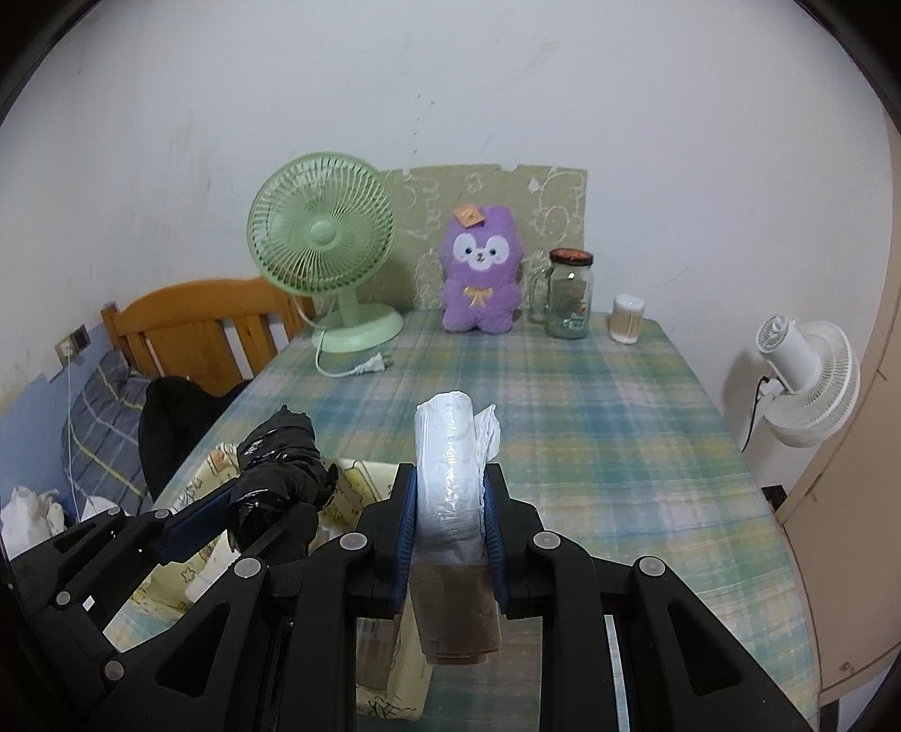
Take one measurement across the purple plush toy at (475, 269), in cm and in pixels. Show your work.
True size ~ 12.2 cm
Edge pixels: (444, 269), (517, 269)
Size in pixels = 517 - 444 = 73 px
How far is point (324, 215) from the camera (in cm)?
40.1
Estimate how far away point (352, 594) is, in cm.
6.6
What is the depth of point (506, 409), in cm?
41.5
